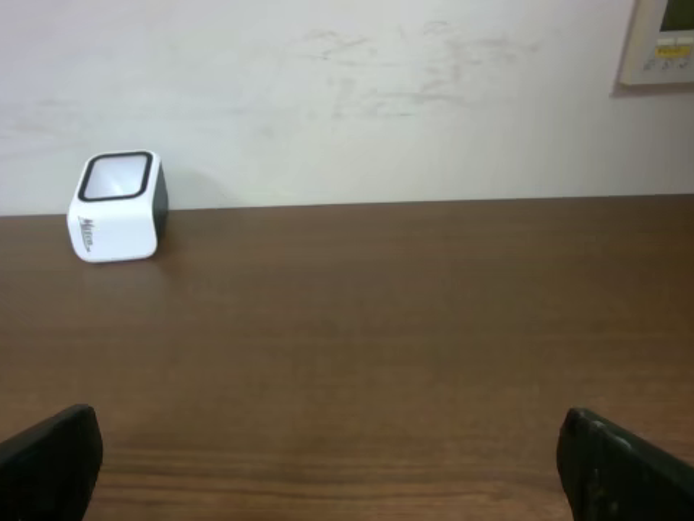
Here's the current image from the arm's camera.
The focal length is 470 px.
**Given 190 millimetres, is pixel <87, 285> nearer the camera than that? True or false?**
false

**Estimate depth: pixel <65, 102>. [millimeters] Roughly is fine.**
Somewhere near 563 millimetres.

**Please identify which of pixel <255, 342> and pixel <408, 284> is nearest the camera.**
Pixel <255, 342>, by the look of it.

**i need the depth for pixel <120, 238>
[millimeters] Roughly is fine.**
Its depth is about 495 millimetres.

**Please give distance of pixel <67, 96> from pixel <120, 238>. [millimeters] Roughly is fine.**
My estimate is 215 millimetres.

**How far from the camera would you say pixel <67, 96> is? [millimeters] Roughly is fine.**
Its depth is about 559 millimetres.

**What's the length of the vector from pixel <87, 285> to pixel <684, 49>? [millimeters] Roughly is fine.**
Looks like 704 millimetres.

